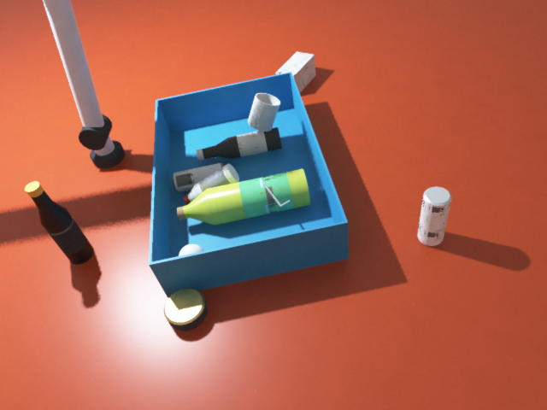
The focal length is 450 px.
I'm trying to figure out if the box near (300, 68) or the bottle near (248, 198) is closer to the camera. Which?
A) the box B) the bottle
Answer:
B)
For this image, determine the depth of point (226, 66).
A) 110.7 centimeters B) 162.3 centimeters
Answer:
B)
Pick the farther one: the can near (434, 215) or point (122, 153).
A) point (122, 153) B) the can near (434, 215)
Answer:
A)
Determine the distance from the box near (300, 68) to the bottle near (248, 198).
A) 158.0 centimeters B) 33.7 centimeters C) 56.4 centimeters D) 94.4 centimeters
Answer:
C)
